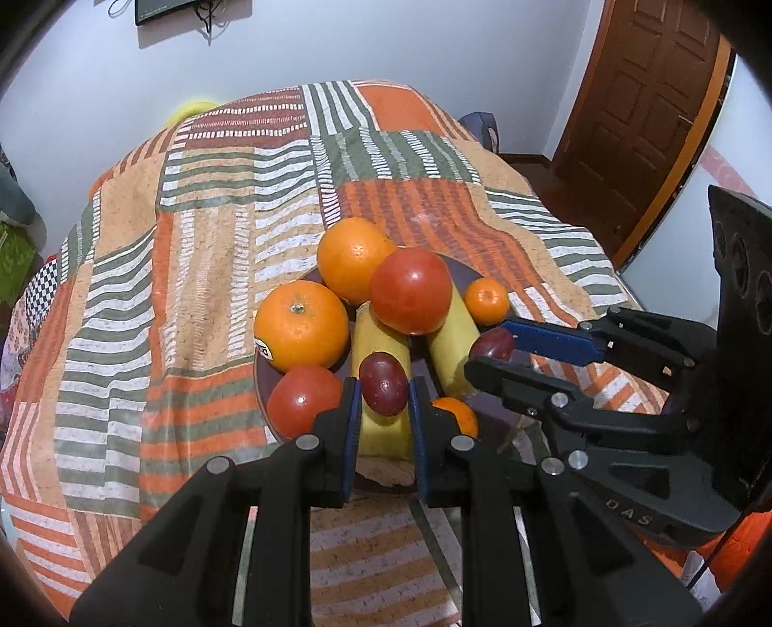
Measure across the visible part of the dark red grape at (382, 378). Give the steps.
Actual size ≈ 2.7 cm
Edge pixels: (378, 351), (390, 416)
Apparent size = √((390 − 378)² + (416 − 351)²) = 66 px
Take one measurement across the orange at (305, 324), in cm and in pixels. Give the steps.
Actual size ≈ 6.1 cm
Edge pixels: (254, 330), (348, 320)
Apparent size = √((348 − 254)² + (330 − 320)²) = 95 px
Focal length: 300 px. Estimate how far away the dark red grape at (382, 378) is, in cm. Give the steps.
Distance from the camera = focal length × actual size ÷ apparent size = 300 × 2.7 ÷ 66 = 12.3 cm
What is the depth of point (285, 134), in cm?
34.7
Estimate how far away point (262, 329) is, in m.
0.170
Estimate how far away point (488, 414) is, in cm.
17.9
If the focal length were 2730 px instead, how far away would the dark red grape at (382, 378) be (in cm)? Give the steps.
Distance from the camera = focal length × actual size ÷ apparent size = 2730 × 2.7 ÷ 66 = 111.7 cm
